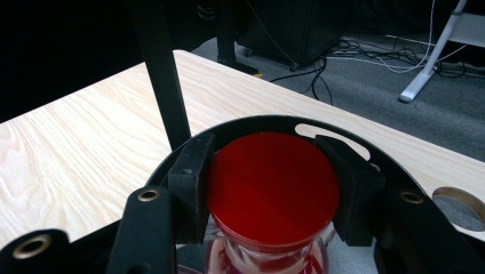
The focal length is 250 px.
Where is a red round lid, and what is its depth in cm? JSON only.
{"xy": [273, 191], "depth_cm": 7.7}
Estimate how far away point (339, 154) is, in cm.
8.4
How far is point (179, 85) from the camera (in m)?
0.23
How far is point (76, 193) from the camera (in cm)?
27.6
